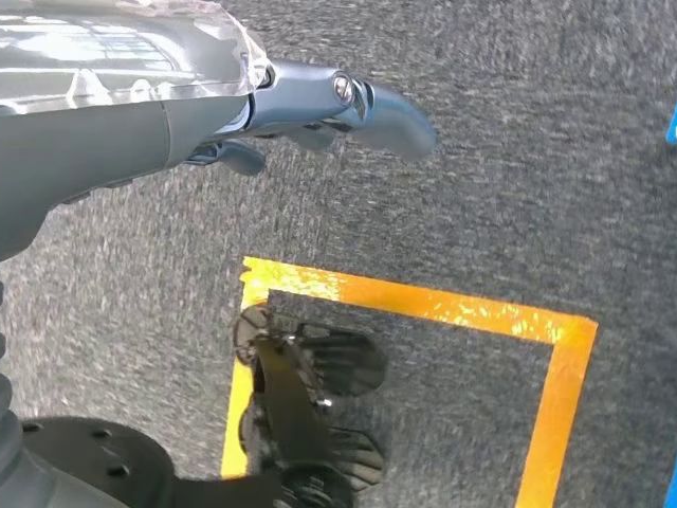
Q1. Find a yellow floor square. Give the pixel, then the depth in cm.
A1. (418, 307), 48 cm

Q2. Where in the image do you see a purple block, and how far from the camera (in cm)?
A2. This image doesn't seem to have a purple block in it.

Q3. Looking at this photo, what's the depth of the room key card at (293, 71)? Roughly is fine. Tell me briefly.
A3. I can't spot any room key card.

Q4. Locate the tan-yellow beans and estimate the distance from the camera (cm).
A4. I can't find the tan-yellow beans in this picture.

